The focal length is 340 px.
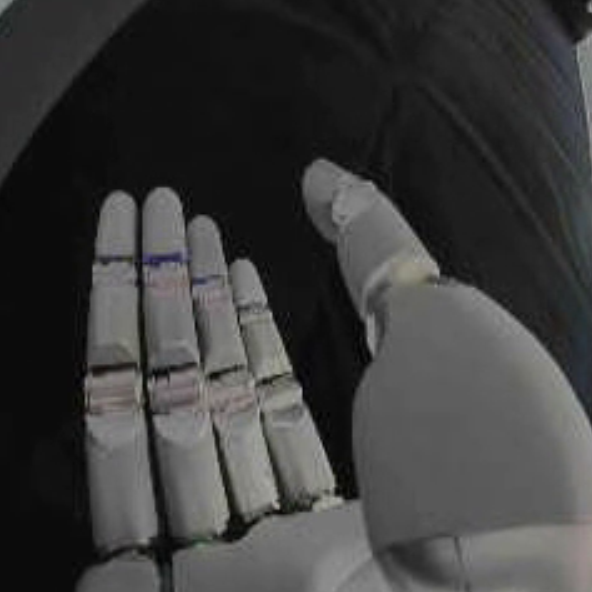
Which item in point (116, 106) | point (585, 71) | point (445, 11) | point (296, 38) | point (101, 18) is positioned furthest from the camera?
point (585, 71)

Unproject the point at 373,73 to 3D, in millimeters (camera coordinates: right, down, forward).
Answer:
(185, -454, 772)

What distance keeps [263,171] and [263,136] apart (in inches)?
2.51

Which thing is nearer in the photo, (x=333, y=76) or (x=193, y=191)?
(x=193, y=191)

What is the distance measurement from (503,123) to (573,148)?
682mm

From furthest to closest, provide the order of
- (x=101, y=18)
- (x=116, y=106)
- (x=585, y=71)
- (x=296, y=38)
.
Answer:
(x=585, y=71) → (x=296, y=38) → (x=116, y=106) → (x=101, y=18)

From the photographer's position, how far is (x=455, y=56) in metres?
0.945

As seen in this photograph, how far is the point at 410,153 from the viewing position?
759mm

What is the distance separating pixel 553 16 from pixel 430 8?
1.807 m

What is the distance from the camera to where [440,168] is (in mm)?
787

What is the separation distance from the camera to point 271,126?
0.637m

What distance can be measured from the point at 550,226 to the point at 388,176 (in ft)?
2.394

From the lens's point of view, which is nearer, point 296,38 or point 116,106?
point 116,106

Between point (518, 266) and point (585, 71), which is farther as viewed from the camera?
point (585, 71)

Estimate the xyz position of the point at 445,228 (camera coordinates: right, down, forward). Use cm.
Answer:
(35.6, -13.3, 74.8)

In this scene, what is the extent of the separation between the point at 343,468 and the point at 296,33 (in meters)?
0.755

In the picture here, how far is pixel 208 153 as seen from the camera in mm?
581

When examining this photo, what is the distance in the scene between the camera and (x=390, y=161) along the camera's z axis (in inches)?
28.68

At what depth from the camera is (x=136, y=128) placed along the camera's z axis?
0.541 metres

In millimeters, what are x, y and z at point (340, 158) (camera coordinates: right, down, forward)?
(90, -230, 677)

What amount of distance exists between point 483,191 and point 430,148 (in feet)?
0.650

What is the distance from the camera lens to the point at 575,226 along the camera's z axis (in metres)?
1.053

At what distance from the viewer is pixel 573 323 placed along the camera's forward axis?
90.4cm
